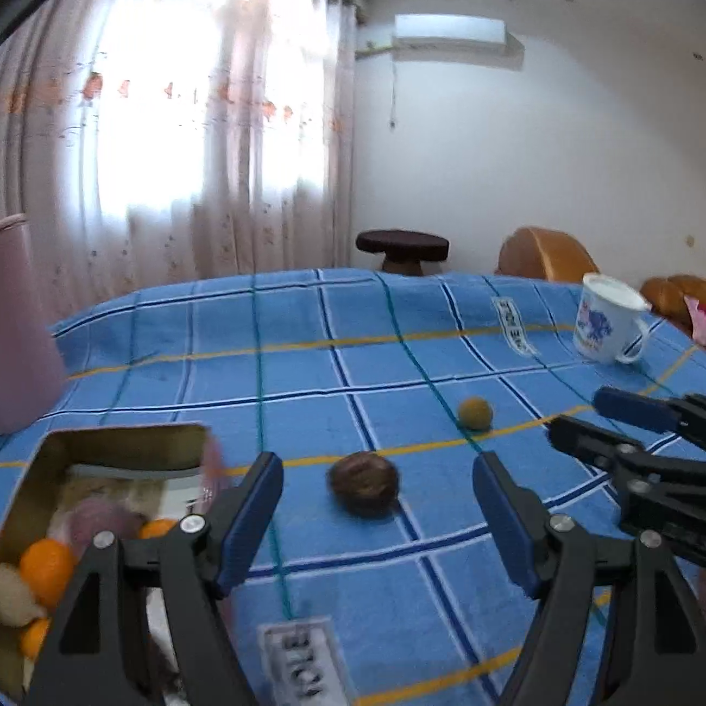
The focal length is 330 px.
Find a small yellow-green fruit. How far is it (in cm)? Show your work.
Position in the image: (474, 413)
Opposite edges: (471, 430), (478, 397)
Apparent size = √((478 - 471)² + (430 - 397)²) = 34 px
Physical size ≈ 2.7 cm
Distance from the camera = focal length · physical size / apparent size = 330 · 2.7 / 34 = 26.2 cm
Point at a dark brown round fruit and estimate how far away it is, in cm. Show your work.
Position in the image: (365, 482)
Opposite edges: (328, 485), (399, 485)
Apparent size = 399 - 328 = 71 px
Physical size ≈ 4.1 cm
Distance from the camera = focal length · physical size / apparent size = 330 · 4.1 / 71 = 19.1 cm
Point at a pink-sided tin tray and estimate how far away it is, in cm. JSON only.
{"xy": [126, 437], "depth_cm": 17.1}
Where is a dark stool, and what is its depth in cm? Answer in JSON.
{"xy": [403, 247], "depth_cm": 191.7}
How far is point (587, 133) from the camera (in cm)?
157.0
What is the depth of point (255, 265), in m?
1.480
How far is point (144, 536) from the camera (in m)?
0.124
